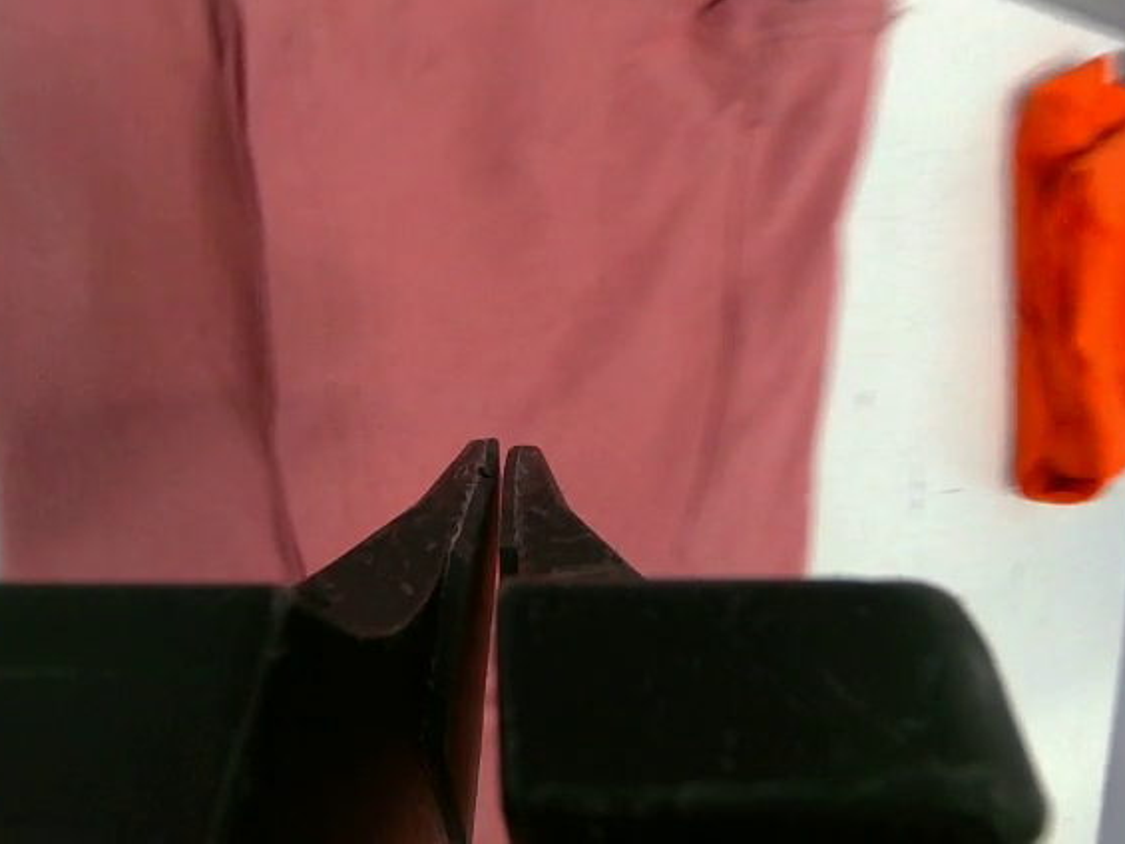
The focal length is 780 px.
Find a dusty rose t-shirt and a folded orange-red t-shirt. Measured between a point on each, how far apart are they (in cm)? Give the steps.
Dusty rose t-shirt: pixel (466, 188), depth ≈ 22.1 cm
Folded orange-red t-shirt: pixel (1104, 287), depth ≈ 38.0 cm
Offset across the image ≈ 30.0 cm
Depth offset = 38.0 − 22.1 = 15.9 cm
Distance = √(offset across the image² + depth offset²) = √(30.0² + 15.9²) = 34.0 cm
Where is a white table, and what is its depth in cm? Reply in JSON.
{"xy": [904, 446], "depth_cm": 36.2}
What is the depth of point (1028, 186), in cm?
37.7
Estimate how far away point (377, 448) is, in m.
0.214
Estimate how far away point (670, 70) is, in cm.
25.5
